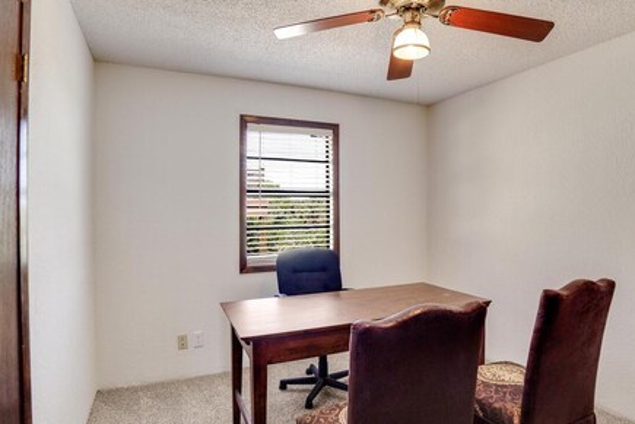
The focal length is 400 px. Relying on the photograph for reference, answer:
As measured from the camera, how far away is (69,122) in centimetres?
226

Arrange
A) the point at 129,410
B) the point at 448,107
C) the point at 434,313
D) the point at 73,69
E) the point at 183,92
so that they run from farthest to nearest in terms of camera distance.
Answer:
1. the point at 448,107
2. the point at 183,92
3. the point at 129,410
4. the point at 73,69
5. the point at 434,313

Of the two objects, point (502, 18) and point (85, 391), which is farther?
point (85, 391)

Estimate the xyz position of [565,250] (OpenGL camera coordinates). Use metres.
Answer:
(1.81, -0.28, -2.77)

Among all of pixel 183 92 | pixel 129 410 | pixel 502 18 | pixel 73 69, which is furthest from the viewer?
pixel 183 92

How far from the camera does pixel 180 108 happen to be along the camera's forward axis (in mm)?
3337

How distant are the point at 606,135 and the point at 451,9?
1610mm

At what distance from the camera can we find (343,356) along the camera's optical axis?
376cm

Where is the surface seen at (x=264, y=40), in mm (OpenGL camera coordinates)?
(-336, 1132, -2678)

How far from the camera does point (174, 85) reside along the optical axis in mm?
3323

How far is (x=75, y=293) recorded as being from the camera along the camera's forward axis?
2420 mm

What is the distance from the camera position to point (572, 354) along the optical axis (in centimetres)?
158

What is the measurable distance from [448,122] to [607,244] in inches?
76.3

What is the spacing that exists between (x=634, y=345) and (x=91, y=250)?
3686 mm

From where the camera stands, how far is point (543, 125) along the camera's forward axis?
2.95 m

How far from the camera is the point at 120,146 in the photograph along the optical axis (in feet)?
10.4

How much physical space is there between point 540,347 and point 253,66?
8.94 feet

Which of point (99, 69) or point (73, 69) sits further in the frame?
point (99, 69)

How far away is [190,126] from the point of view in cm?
336

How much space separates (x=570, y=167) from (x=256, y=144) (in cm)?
251

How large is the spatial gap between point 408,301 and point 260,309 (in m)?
0.89

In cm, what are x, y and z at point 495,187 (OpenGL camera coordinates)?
(157, 21, -339)

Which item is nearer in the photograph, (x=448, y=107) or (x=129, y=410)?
(x=129, y=410)
